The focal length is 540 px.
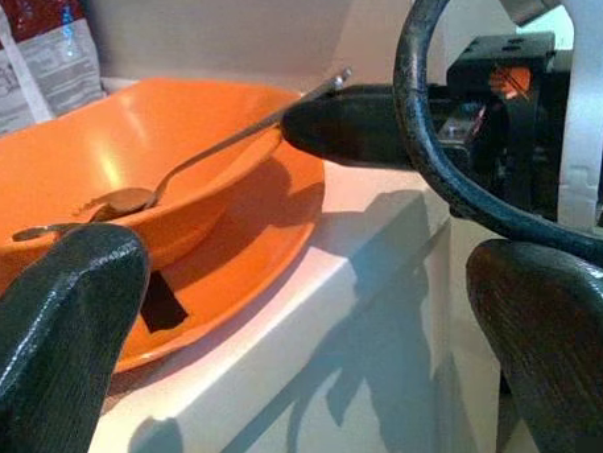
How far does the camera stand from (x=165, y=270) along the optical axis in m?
0.26

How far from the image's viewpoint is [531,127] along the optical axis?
15.1 centimetres

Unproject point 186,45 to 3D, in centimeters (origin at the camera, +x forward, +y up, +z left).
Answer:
(42.5, 14.7, 9.4)

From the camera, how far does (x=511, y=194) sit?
162 mm

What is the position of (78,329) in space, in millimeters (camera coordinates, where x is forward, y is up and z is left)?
(73, -14, 31)

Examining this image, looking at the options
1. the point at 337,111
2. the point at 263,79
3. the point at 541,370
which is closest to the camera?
the point at 541,370

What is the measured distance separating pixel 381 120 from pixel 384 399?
0.24 m

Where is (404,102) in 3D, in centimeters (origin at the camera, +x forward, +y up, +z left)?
(10.9, 2.5, -2.1)

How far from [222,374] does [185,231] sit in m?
0.07

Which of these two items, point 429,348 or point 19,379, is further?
point 429,348

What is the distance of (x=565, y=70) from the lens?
150 millimetres

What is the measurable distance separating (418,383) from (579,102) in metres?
0.30

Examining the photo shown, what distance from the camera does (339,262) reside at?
0.26 meters

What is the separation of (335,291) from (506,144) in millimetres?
123

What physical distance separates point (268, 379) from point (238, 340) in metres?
0.03

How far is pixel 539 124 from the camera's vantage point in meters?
0.15

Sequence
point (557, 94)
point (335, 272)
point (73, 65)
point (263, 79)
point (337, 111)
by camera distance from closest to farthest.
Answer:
point (557, 94) < point (337, 111) < point (335, 272) < point (263, 79) < point (73, 65)

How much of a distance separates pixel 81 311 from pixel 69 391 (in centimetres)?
1.1

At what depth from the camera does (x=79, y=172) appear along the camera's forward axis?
322mm

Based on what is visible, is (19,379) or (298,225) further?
(298,225)

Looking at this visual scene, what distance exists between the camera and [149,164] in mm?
336

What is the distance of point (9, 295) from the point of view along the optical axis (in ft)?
0.23
